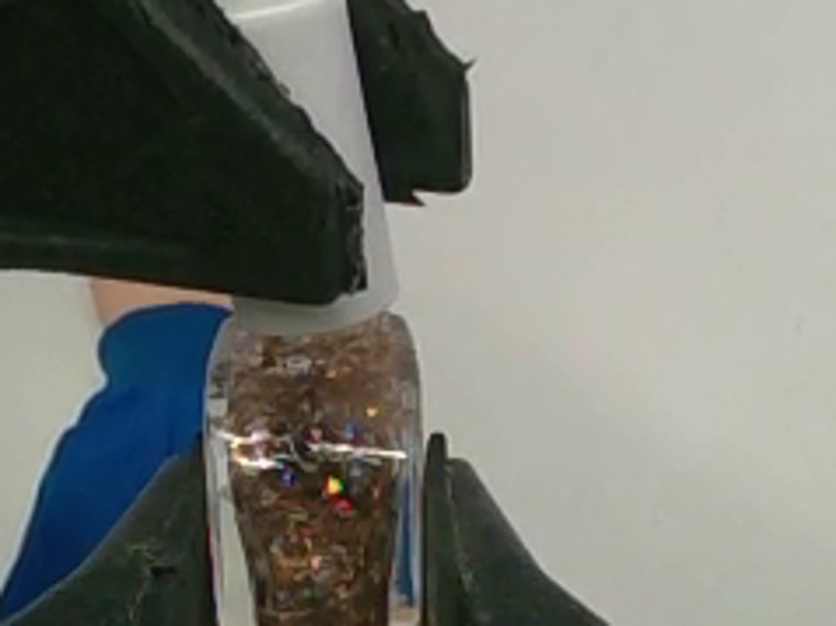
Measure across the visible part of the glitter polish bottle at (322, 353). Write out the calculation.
Real size ≈ 1.9 cm
Edge pixels: (215, 353), (414, 353)
Size in the image = 414 - 215 = 199 px
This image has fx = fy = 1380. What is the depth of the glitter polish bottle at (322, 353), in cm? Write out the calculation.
Depth = focal length * real size / size in the image = 1380 * 1.9 / 199 = 13.2 cm
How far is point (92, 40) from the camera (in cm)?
11.4
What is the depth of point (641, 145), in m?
0.558
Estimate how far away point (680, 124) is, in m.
0.560
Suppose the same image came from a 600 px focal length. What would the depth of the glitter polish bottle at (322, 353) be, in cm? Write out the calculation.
Depth = focal length * real size / size in the image = 600 * 1.9 / 199 = 5.7 cm
